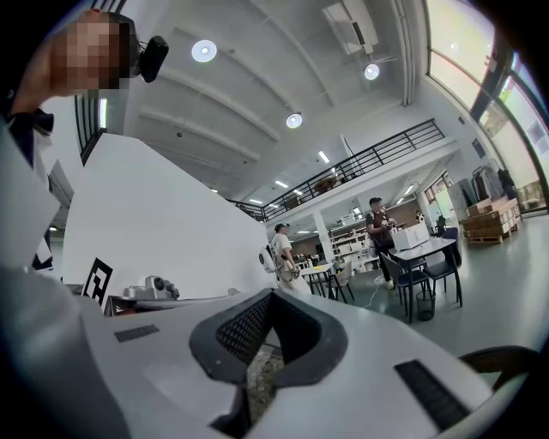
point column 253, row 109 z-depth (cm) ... 363
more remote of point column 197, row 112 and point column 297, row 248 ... point column 297, row 248
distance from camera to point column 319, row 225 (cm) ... 386
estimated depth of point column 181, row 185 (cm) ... 186
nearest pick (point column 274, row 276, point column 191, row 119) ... point column 274, row 276
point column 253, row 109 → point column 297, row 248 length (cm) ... 679
